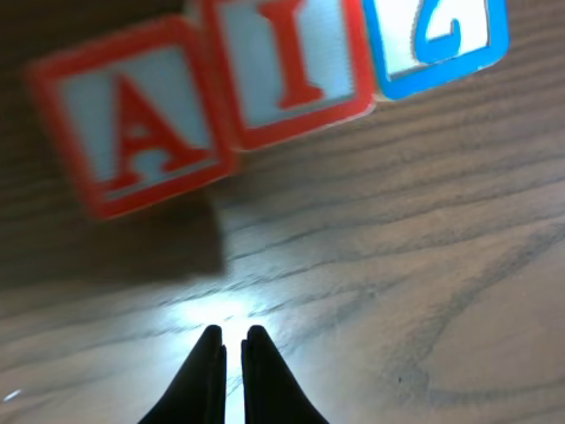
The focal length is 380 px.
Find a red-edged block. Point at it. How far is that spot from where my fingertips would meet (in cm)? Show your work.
Where the fingertips would meet: pixel (227, 348), depth ≈ 9.5 cm
Red-edged block: pixel (124, 93), depth ≈ 6.8 cm
Ahead = object depth − fingertip depth = 6.8 − 9.5 = -2.7 cm
Right of the fingertips ≈ -1.8 cm
Down from the fingertips ≈ -5.5 cm
Distance = √(ahead² + right² + down²) = √((-2.7)² + (-1.8)² + (-5.5)²) = 6.4 cm
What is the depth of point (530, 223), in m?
0.130
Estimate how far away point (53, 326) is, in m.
0.108
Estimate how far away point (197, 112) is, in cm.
7.1
